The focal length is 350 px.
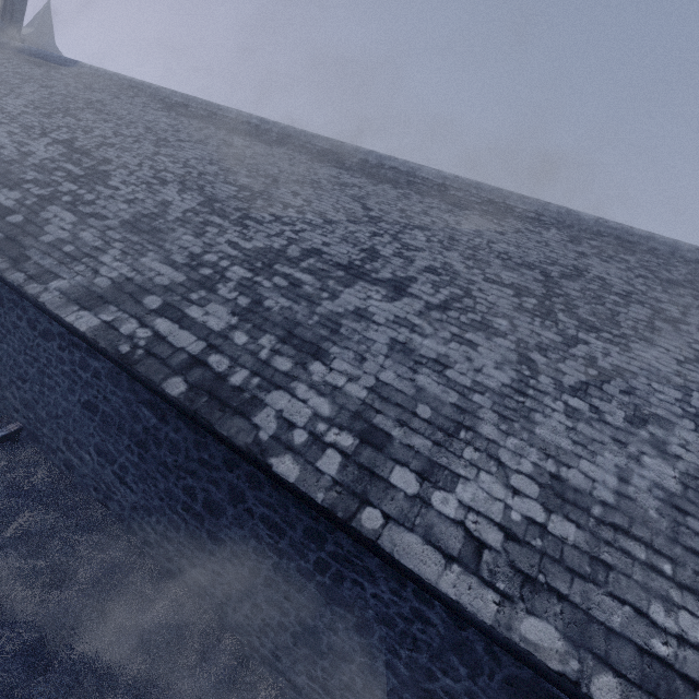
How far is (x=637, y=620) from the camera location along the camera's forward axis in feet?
11.3

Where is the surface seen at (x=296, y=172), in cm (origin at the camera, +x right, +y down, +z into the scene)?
(-151, -507, 999)

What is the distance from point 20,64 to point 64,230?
1467 centimetres

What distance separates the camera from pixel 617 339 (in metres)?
5.93

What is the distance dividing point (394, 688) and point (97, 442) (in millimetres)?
5457

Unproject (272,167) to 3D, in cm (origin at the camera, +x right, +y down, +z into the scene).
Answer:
(-223, -526, 1011)

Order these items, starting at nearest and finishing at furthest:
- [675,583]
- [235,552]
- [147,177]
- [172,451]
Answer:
[675,583], [235,552], [172,451], [147,177]

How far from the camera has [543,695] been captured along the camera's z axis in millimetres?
3375

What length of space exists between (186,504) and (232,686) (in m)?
2.21

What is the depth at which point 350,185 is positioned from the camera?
9570 millimetres

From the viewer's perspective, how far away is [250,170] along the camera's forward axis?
32.3ft

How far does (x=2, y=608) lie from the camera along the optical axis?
3.89m

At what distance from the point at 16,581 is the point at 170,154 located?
10394 millimetres

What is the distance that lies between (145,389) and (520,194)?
9652mm

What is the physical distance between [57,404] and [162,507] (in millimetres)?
2827

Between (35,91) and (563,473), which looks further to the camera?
(35,91)

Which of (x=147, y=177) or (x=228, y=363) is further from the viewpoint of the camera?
(x=147, y=177)

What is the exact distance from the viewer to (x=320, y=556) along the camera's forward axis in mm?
4238

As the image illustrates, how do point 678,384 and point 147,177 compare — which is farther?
point 147,177

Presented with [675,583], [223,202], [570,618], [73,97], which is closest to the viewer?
[570,618]

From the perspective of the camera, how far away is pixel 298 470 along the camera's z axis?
167 inches

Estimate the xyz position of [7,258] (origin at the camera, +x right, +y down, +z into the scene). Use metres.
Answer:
(-6.45, -1.72, 6.58)

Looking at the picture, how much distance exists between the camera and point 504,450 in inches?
178
